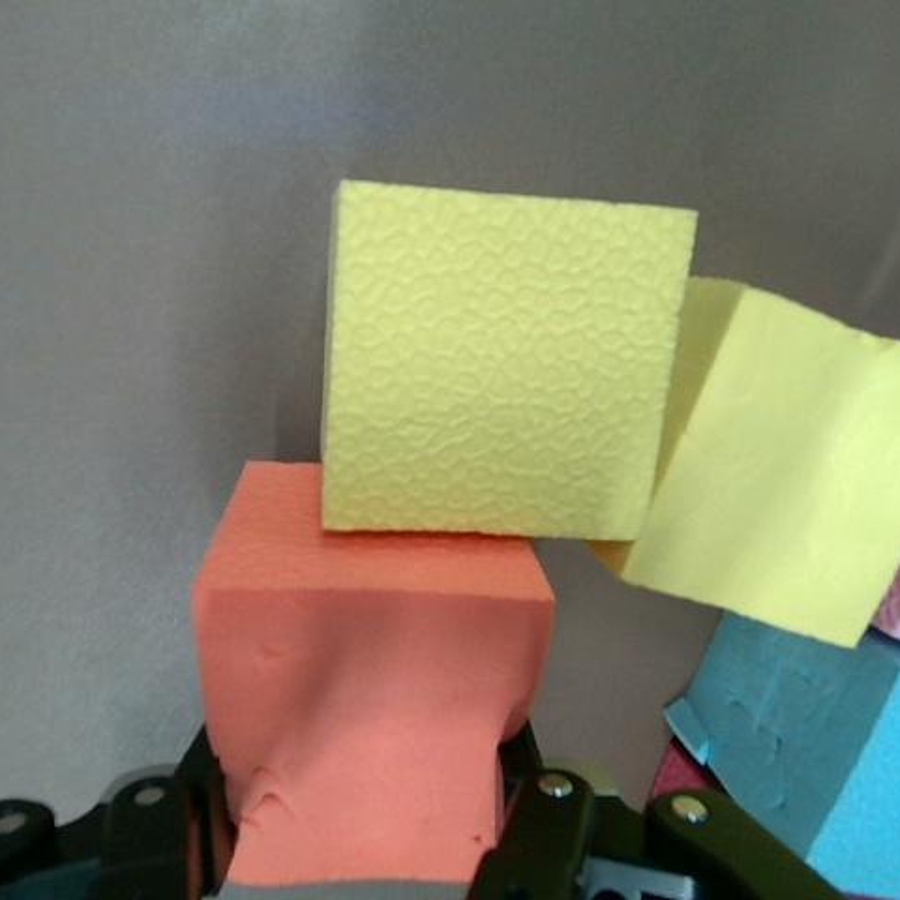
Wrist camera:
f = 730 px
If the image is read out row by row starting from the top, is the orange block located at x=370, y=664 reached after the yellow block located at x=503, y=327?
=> Yes
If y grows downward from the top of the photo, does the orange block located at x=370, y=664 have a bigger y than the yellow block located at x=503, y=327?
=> Yes
